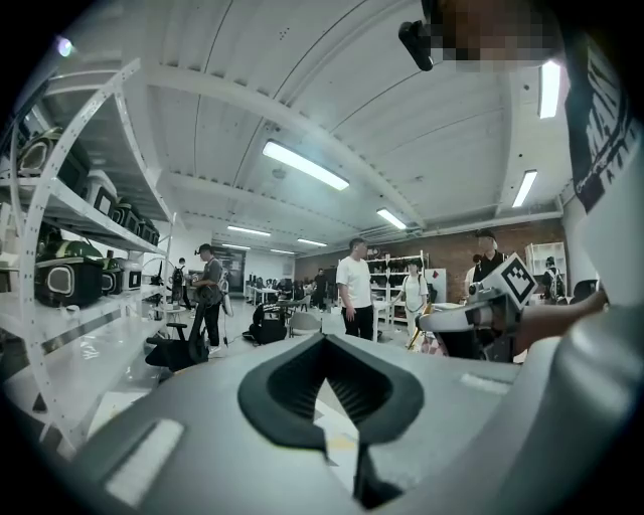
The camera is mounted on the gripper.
The point at (260, 314) is how far from the camera, in meters? Roughly is fine. 2.2 m.
Which object lies further away from the lens, the point at (382, 240) or the point at (341, 134)? The point at (382, 240), it's more distant.
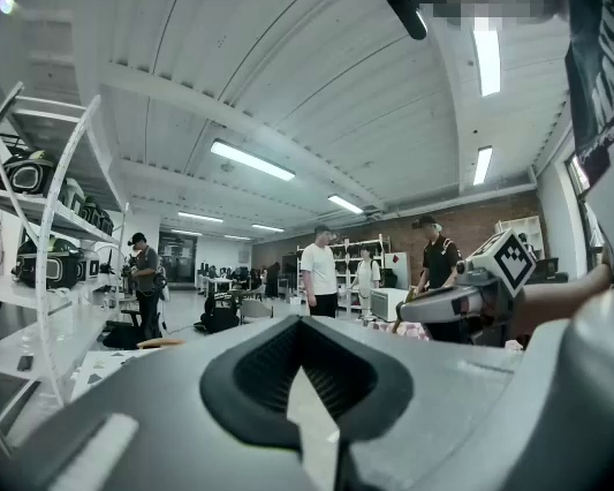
The point at (139, 170) is how far from the camera, in meters? Roughly is fine. 2.1 m.
Which object lies further away from the lens, the point at (371, 151) or the point at (169, 232)? The point at (169, 232), it's more distant.
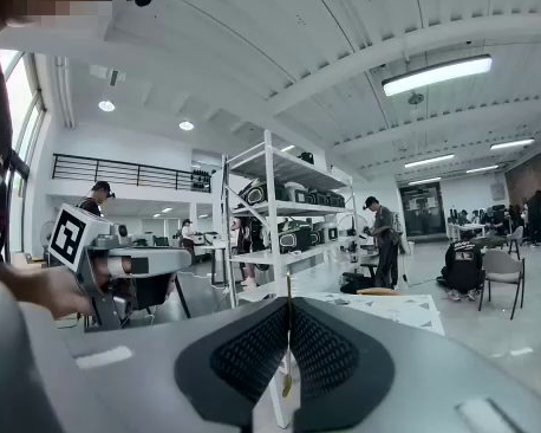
The point at (294, 169) is how far from the camera, in meters? Roughly is fine. 1.8 m.
Which object lies further away from the lens, the point at (268, 50) or the point at (422, 188)? The point at (422, 188), it's more distant.
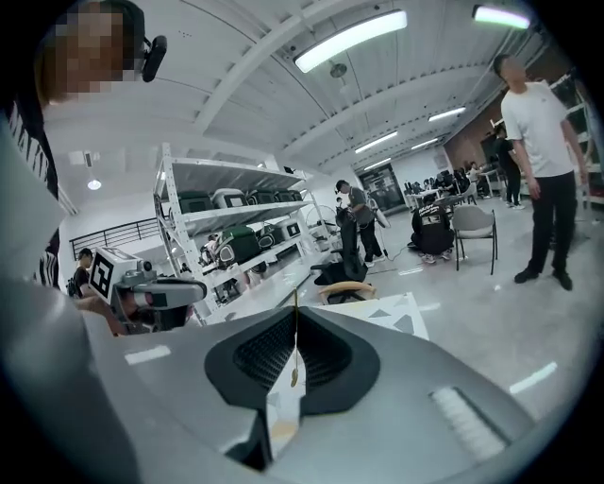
The point at (250, 146) is how far from the camera, in meters? Roughly is fine. 2.1 m.
Which object lies further away from the lens, the point at (407, 310) or the point at (341, 155)? The point at (341, 155), it's more distant.
